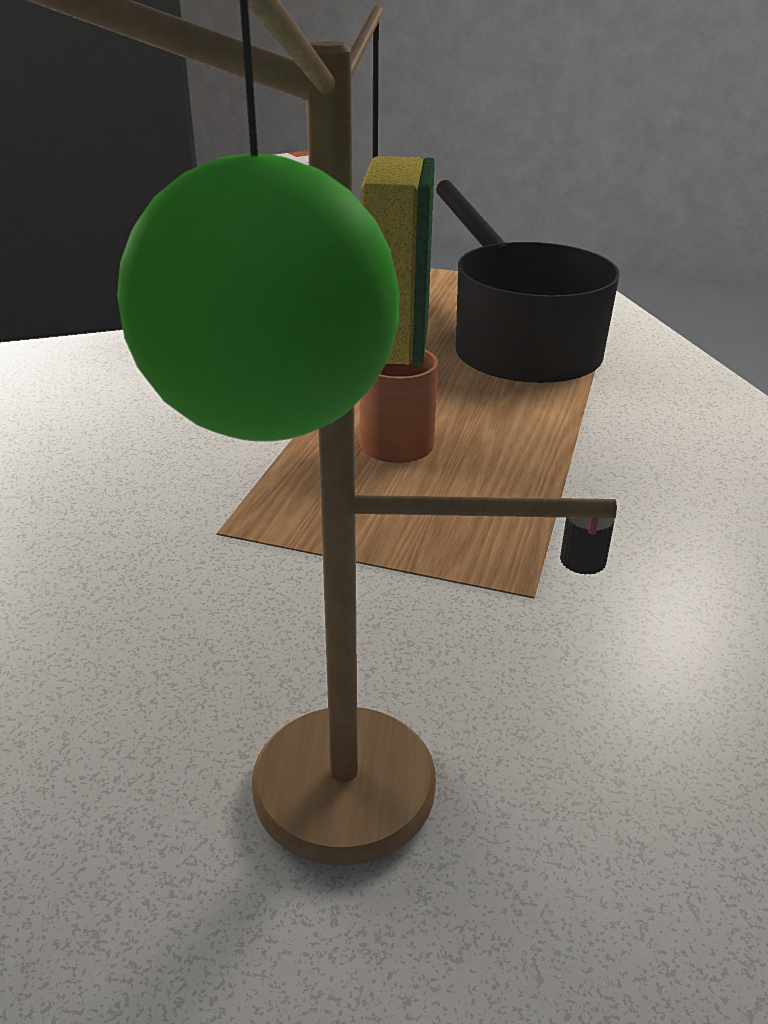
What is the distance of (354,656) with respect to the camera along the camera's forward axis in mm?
444

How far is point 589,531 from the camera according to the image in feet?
1.287

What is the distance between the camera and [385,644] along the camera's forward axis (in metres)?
0.604

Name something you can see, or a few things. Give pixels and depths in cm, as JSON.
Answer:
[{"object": "ball", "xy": [258, 297], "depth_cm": 18.3}, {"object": "mug", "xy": [400, 412], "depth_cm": 76.8}]

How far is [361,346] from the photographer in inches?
7.78

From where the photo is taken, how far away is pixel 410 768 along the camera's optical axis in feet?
1.643

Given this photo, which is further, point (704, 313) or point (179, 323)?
point (704, 313)

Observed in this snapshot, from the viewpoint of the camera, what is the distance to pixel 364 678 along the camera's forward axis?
0.578m

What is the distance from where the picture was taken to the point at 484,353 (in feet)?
3.075

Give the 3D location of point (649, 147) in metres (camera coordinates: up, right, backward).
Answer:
(1.278, 0.931, -3.122)

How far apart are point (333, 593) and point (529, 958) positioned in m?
0.199

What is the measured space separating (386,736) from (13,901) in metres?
0.211

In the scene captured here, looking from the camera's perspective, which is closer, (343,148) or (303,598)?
(343,148)

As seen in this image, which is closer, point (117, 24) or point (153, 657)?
point (117, 24)

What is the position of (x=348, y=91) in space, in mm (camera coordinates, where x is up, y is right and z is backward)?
(141, -12, -298)

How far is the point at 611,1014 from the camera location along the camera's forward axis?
405 millimetres

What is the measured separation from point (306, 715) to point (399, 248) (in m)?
0.273

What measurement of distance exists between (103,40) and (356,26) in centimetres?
158.3
